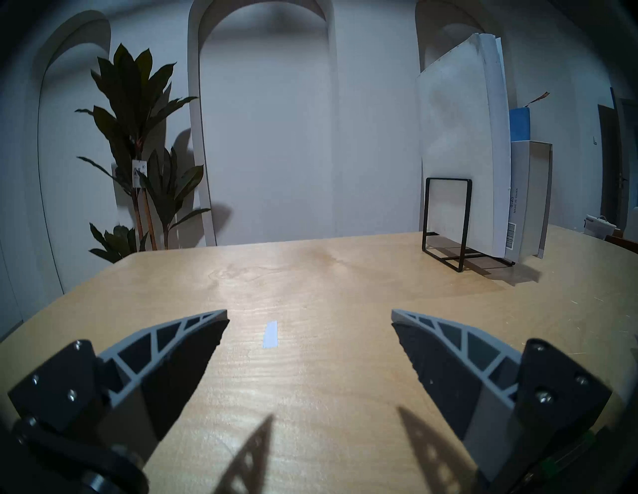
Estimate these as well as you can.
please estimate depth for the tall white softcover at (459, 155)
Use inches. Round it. 13 inches
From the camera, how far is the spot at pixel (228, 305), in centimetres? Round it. 29 centimetres
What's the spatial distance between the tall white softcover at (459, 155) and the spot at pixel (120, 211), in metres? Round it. 1.59 metres
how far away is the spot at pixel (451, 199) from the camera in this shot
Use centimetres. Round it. 37 centimetres
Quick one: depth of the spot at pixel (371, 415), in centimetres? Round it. 15 centimetres
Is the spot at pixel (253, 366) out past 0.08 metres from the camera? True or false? true
